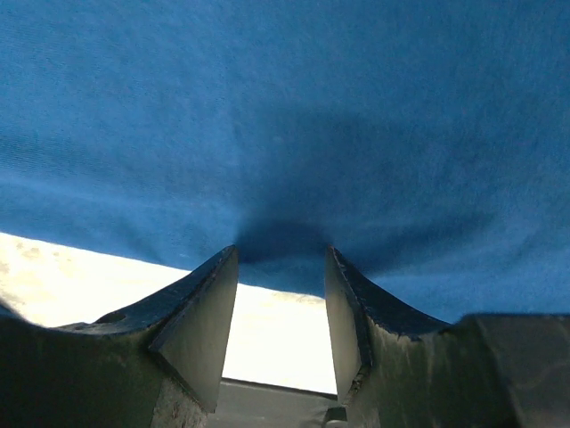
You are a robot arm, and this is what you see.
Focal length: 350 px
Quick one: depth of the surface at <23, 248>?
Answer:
17.5 cm
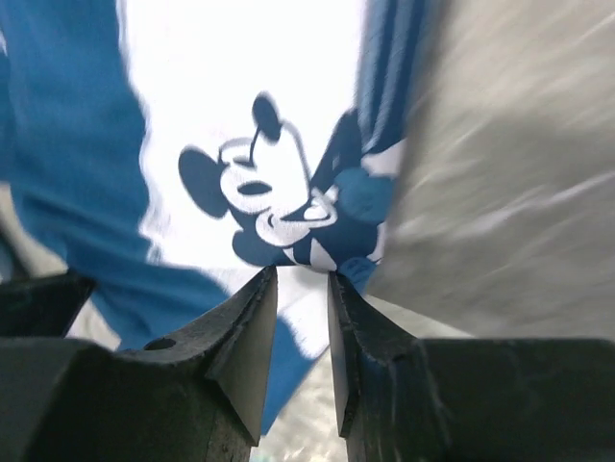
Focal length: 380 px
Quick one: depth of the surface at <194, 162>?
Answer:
16.8 cm
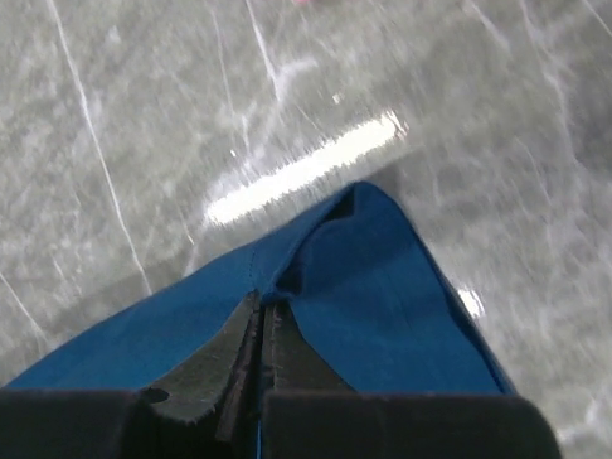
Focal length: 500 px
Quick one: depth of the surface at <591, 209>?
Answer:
17.9 cm
